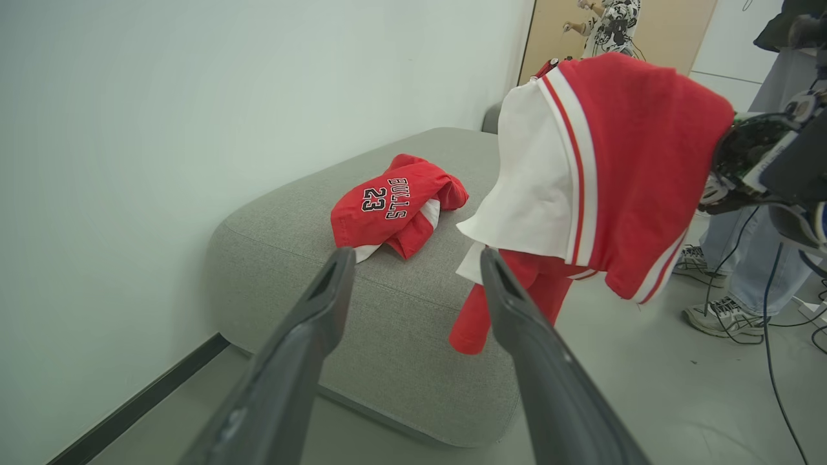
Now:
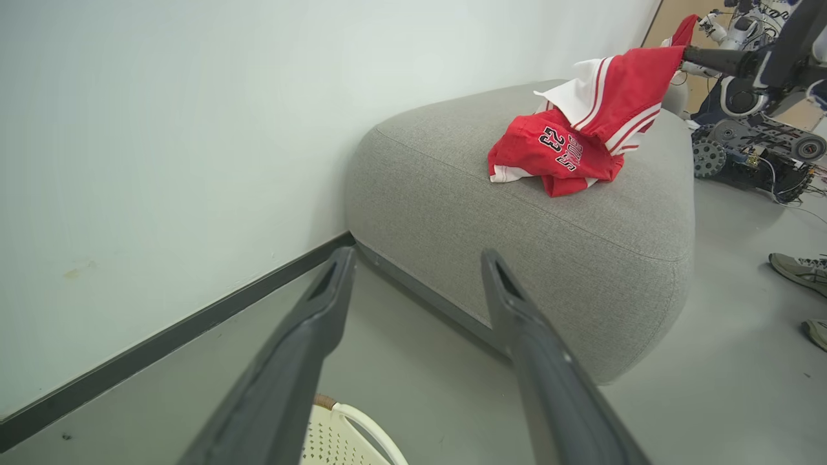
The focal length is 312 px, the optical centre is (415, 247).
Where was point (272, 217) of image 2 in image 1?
[115, 341]
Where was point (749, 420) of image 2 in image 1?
[648, 426]
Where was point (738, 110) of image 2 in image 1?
hidden
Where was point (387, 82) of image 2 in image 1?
[235, 171]
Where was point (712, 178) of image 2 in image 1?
hidden
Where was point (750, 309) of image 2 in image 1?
[634, 310]
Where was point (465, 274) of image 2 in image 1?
[338, 361]
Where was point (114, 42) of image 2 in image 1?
out of view
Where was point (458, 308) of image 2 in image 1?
[344, 394]
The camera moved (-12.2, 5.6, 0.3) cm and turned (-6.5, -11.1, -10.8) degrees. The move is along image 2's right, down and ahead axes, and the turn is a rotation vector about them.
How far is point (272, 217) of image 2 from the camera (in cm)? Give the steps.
In image 1: (115, 341)
Lens distortion: too large to triangulate
Depth ≈ 51.7 cm
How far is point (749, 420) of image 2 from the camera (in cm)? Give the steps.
In image 1: (648, 426)
Lens distortion: too large to triangulate
Depth ≈ 53.2 cm
